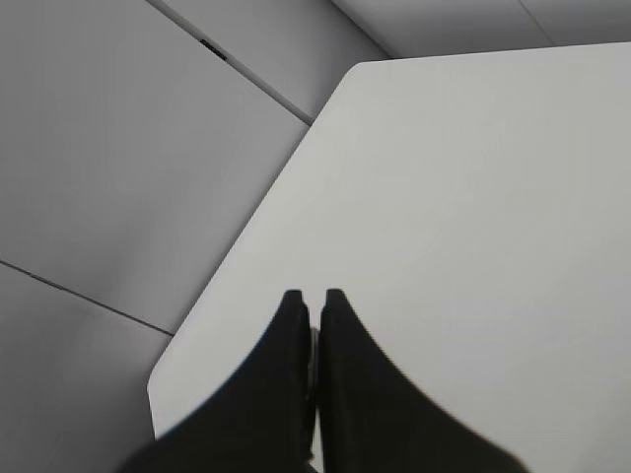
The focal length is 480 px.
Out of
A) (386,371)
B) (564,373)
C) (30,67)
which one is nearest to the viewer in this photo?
(386,371)

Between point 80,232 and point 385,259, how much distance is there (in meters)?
0.477

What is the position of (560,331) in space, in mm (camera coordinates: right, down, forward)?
(149, 69, 299)

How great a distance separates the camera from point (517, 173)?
39.0cm

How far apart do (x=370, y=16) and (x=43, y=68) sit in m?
0.474

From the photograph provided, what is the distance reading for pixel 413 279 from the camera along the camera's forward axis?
42.1cm

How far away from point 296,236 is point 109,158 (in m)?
0.300

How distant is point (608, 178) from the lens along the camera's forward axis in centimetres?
32.5

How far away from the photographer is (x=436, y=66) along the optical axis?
56.8 centimetres

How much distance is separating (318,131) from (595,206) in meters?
0.475

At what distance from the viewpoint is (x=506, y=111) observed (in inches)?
17.17

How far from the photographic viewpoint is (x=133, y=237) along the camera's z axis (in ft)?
2.418

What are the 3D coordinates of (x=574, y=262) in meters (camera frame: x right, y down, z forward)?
(0.166, 0.028, 0.315)

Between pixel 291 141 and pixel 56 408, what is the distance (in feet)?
1.788

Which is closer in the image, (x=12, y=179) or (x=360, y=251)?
(x=360, y=251)

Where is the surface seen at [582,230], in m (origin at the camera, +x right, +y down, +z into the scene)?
(0.175, 0.007, 0.322)

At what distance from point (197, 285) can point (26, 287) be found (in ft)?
0.787

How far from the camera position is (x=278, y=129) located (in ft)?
2.619

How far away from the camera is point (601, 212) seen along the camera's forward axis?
0.317m

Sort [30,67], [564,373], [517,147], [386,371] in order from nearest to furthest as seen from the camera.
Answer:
[386,371] < [564,373] < [517,147] < [30,67]

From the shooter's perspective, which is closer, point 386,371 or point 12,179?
point 386,371

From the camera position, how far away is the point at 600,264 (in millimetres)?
300

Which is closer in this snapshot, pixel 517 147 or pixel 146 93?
pixel 517 147
